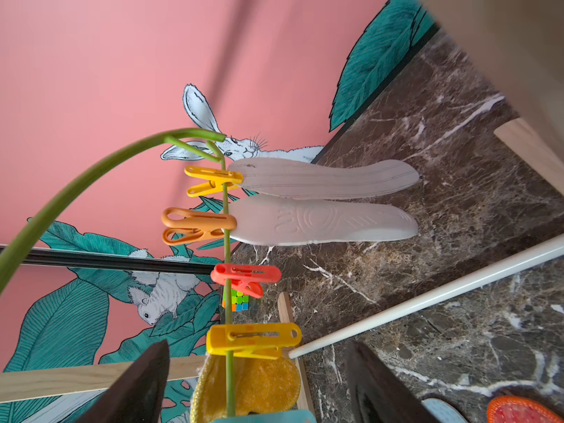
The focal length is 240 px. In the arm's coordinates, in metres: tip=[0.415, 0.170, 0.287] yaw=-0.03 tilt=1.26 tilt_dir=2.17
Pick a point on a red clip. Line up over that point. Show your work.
Red clip: pixel (245, 276)
Going straight down, the gripper lands at: (519, 343)
Offset right in the image ≈ -0.051 m
Offset up in the image ≈ 0.038 m
Image right, in the arm's axes = (cos(yaw), sin(yaw)) = (cos(-0.03), sin(-0.03)) = (1.000, -0.030)
Image up, in the arm's axes = (-sin(yaw), cos(yaw)) = (0.030, 1.000)
Move = offset right * image right + offset up * image up = -0.051 * (1.000, -0.030) + 0.038 * (0.030, 1.000) = (-0.050, 0.040) m
Target = tip + move = (0.415, 0.170) + (-0.050, 0.040) = (0.365, 0.210) m
Distance to move = sqrt((-0.050)^2 + 0.040^2) = 0.064 m
Lined up to begin with (within 0.02 m)? 0.064 >= 0.02, so no
